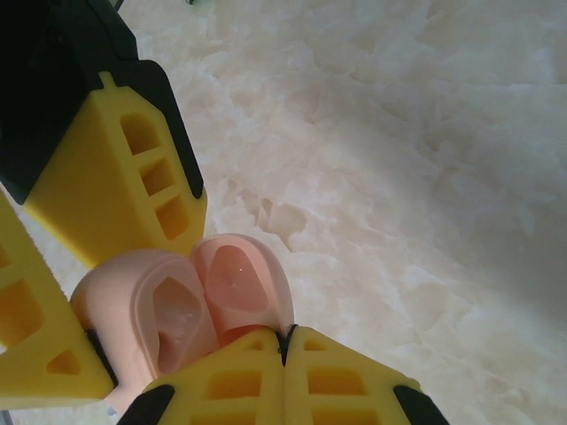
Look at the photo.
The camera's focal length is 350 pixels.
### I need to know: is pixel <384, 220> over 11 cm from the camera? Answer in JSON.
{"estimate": true}

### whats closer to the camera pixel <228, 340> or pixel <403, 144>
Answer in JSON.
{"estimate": "pixel <228, 340>"}

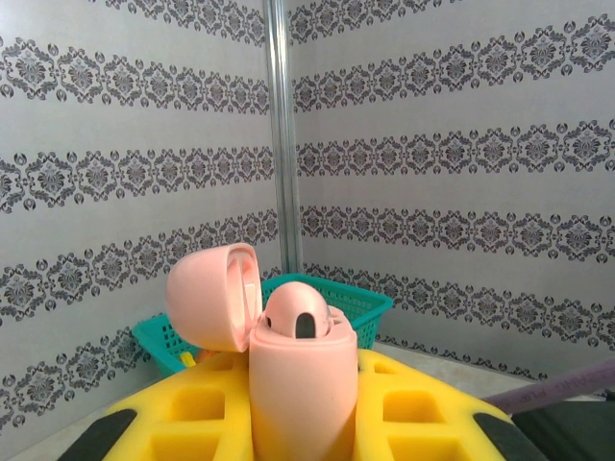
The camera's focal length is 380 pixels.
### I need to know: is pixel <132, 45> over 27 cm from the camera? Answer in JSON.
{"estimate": true}

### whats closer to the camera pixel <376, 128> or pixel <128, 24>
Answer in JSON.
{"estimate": "pixel <128, 24>"}

